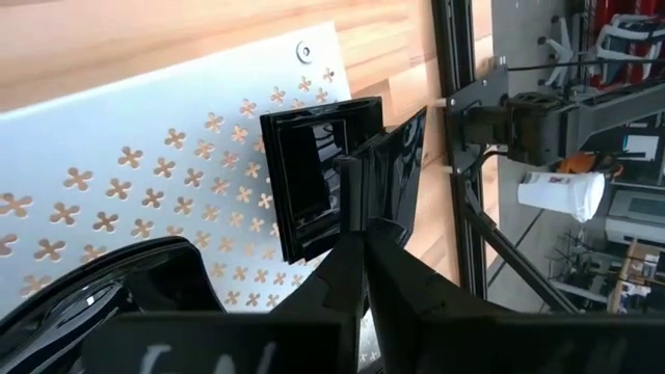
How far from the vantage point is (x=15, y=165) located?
0.308 feet

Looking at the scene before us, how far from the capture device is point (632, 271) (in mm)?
4319

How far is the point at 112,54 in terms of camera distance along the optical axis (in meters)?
0.216

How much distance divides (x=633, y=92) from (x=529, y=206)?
3567 millimetres

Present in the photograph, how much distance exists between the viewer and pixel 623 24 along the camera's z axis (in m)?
2.898

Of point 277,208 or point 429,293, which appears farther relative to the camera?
point 277,208

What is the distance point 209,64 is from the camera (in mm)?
126

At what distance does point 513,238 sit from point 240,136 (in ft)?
12.393

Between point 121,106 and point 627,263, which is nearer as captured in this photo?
point 121,106

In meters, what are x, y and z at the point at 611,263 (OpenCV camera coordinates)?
(3.841, 1.017, 4.624)

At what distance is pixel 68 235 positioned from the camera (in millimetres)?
104

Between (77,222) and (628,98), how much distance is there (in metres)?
0.594

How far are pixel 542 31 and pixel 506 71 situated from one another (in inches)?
128.14

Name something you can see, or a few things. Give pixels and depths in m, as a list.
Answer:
- square black plate [307,171]: 0.142 m

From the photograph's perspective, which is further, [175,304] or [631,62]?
[631,62]

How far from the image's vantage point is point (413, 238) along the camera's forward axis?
50.4 centimetres

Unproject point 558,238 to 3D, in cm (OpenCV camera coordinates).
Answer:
(314.7, 67.9, 469.9)

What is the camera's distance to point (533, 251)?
155.79 inches
